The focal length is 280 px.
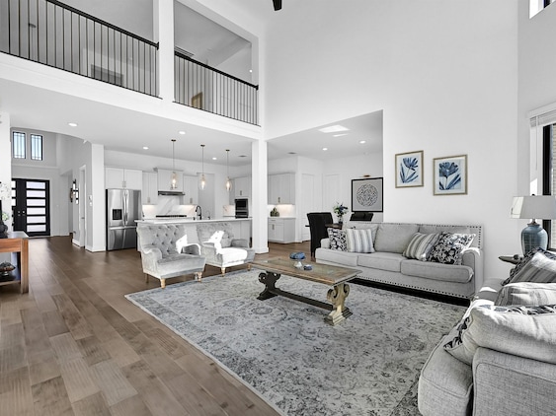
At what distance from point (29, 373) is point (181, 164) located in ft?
26.4

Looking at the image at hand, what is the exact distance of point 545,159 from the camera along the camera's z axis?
359 centimetres

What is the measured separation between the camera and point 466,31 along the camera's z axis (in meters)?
4.20

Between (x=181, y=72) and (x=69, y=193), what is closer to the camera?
(x=181, y=72)

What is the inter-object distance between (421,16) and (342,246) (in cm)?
399

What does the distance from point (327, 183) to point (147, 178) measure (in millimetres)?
5749

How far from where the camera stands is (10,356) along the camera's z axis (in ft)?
7.40

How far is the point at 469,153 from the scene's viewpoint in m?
4.22

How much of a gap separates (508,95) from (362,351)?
3964 millimetres

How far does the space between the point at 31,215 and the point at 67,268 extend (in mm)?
7660

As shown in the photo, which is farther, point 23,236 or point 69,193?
point 69,193

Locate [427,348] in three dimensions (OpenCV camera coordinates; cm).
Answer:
(122, 116, 233)

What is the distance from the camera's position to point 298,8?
6.07 meters

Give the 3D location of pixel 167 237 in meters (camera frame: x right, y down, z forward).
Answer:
(-1.81, 0.48, 4.62)

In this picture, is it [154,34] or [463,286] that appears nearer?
[463,286]

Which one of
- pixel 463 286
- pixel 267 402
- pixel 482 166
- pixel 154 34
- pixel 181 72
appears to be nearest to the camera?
pixel 267 402

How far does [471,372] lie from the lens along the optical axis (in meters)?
1.21

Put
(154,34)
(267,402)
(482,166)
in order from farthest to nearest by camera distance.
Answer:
(154,34) > (482,166) > (267,402)

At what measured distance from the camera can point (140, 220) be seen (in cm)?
780

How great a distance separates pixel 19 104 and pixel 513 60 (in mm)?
7220

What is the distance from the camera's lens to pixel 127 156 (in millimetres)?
8350

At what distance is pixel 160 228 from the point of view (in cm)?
461

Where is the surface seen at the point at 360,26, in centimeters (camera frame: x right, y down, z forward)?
(154, -339, 527)
